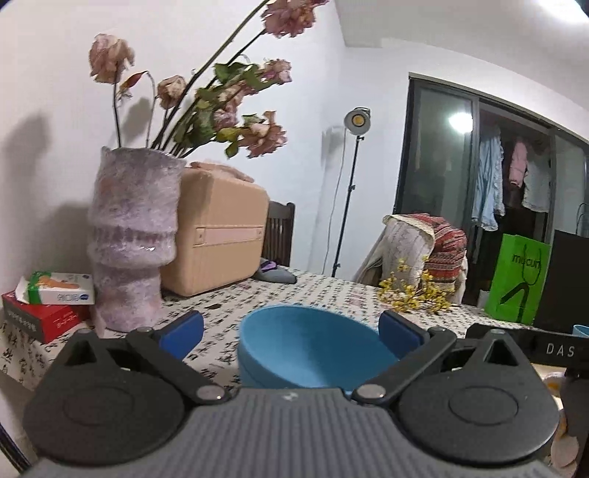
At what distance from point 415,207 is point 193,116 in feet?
7.212

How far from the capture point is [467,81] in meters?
1.854

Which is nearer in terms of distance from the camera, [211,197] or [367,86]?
[211,197]

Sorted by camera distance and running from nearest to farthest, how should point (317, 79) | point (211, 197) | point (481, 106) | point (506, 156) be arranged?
point (211, 197) < point (317, 79) < point (481, 106) < point (506, 156)

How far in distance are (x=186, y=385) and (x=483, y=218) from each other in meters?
3.148

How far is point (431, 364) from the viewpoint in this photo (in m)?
0.071

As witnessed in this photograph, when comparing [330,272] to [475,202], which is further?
[475,202]

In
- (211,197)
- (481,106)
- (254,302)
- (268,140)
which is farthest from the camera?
(481,106)

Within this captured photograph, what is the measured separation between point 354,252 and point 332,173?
657 mm

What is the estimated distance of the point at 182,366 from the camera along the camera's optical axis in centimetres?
7.0

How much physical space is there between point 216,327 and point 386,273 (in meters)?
1.102

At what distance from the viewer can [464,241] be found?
1283 mm

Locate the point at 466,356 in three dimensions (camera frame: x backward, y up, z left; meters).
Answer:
(-0.080, -0.041, -0.064)

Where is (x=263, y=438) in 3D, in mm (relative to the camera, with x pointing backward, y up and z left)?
(-45, -39, 6)

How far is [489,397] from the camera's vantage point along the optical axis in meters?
0.047

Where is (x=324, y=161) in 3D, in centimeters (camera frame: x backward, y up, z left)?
(-212.4, 66.1, -25.7)

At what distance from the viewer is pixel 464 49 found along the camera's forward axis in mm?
1765

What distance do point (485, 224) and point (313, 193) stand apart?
195.4 centimetres

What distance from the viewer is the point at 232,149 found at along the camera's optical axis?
39.9 centimetres

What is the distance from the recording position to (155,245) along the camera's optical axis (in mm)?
327

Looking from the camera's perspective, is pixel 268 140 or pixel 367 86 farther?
pixel 367 86

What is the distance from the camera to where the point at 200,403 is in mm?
55

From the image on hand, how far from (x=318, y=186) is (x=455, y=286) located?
1.290m
